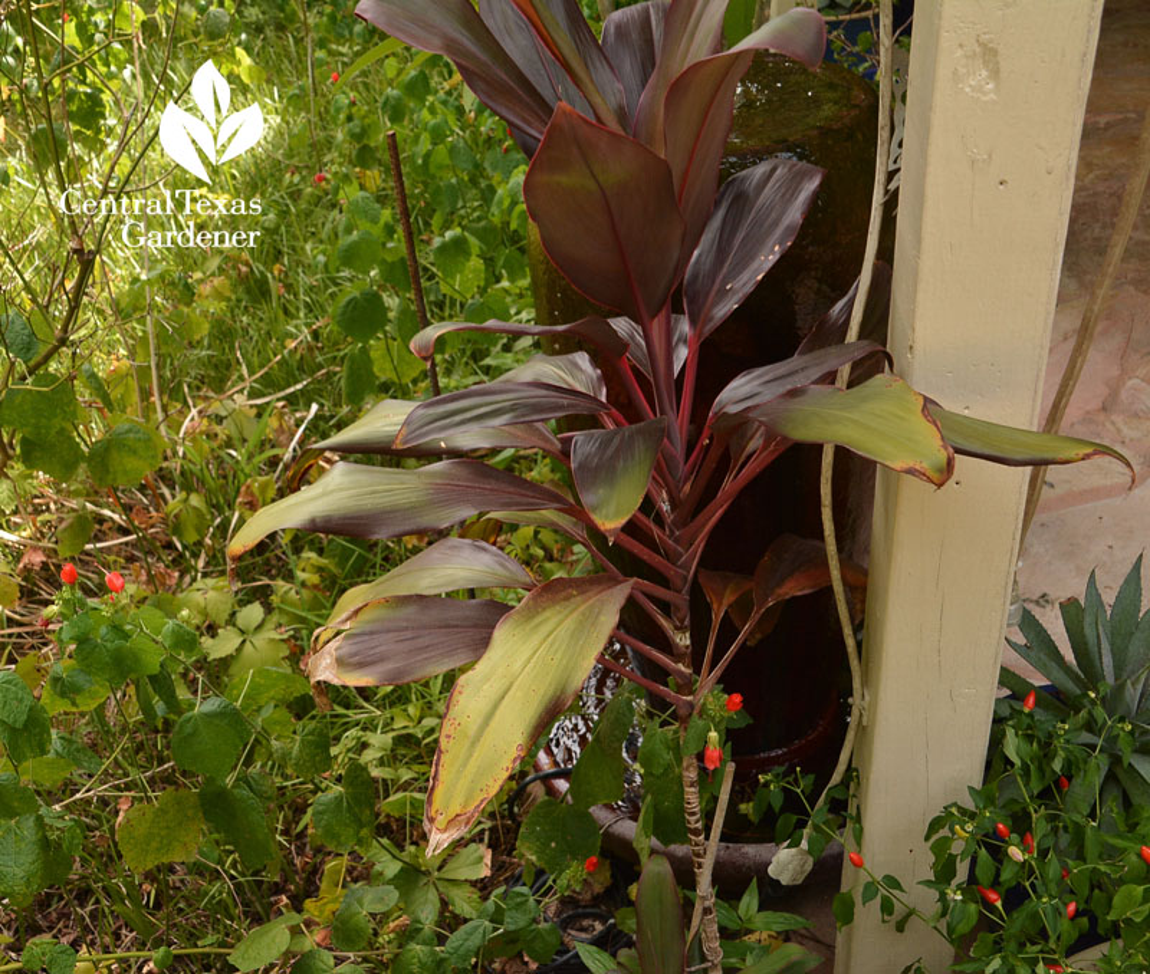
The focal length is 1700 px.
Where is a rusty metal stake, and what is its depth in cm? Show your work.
Location: (410, 247)
Edge pixels: (390, 132), (436, 394)
Apparent size = sqrt((436 - 390)^2 + (394 - 132)^2) = 266 px
True size ≈ 27.6 cm
Distance = focal length * true size / apparent size = 1700 * 27.6 / 266 = 176.4 cm
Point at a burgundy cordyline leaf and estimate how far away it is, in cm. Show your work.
Location: (394, 500)
Edge pixels: (236, 532), (561, 494)
Apparent size = sqrt((561 - 236)^2 + (532 - 494)^2) = 327 px
True size ≈ 28.7 cm
Distance = focal length * true size / apparent size = 1700 * 28.7 / 327 = 149.2 cm
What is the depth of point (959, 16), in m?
1.291
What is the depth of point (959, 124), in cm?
131.9
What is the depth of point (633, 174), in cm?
130.9
